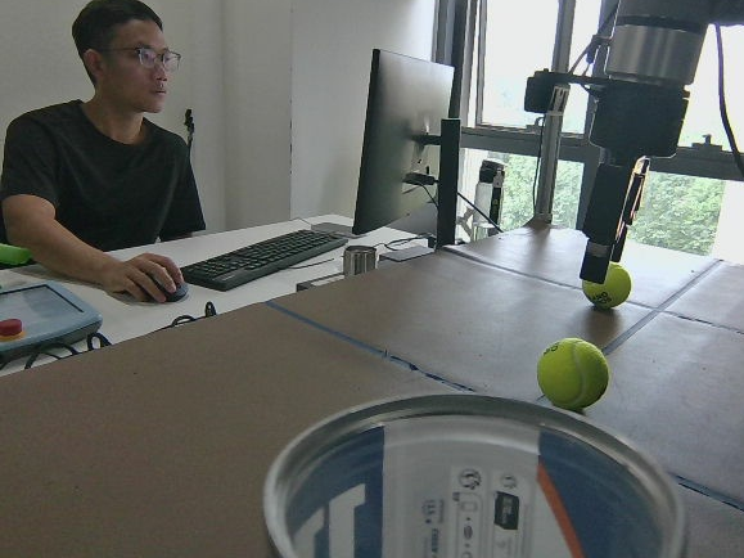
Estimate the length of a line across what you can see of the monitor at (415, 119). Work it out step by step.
Physical size: about 31.7 cm
Edge pixels: (404, 217), (422, 59)
Size in the image = sqrt((422 - 404)^2 + (217 - 59)^2) = 159 px
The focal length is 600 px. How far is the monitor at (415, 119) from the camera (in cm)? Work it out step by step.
Distance from the camera = focal length * physical size / size in the image = 600 * 31.7 / 159 = 119.6 cm
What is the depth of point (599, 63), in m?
0.575
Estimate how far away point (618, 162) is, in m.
0.488
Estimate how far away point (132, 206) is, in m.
1.445
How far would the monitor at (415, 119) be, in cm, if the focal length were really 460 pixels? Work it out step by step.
Distance from the camera = focal length * physical size / size in the image = 460 * 31.7 / 159 = 91.7 cm
